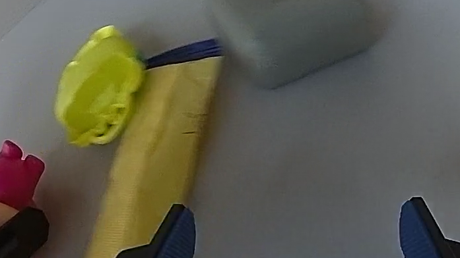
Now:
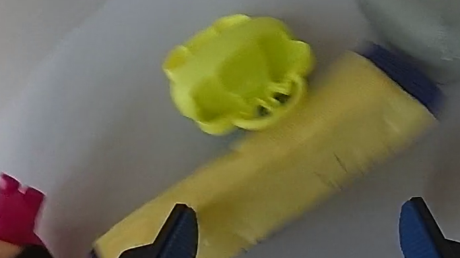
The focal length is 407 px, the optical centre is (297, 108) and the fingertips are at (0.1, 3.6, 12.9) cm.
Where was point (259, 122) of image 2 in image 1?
[106, 136]
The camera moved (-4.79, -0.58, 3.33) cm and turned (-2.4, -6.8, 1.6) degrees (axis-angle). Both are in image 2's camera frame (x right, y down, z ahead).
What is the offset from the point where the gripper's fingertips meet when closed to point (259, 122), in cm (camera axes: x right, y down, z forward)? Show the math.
Match in image 1: (106, 136)
Lens distortion: too large to triangulate
Depth ~ 14.3 cm
Right of the camera = (x - centre x) * depth / focal length = (259 - 297) * 14.3 / 407 = -1.3 cm
Down from the camera = (y - centre y) * depth / focal length = (122 - 108) * 14.3 / 407 = 0.5 cm
Offset = (right, down, depth) - fingertips = (-1.3, 0.5, 14.3) - (0.1, 3.6, 12.9) = (-1.4, -3.1, 1.4) cm
Between the fingers? no
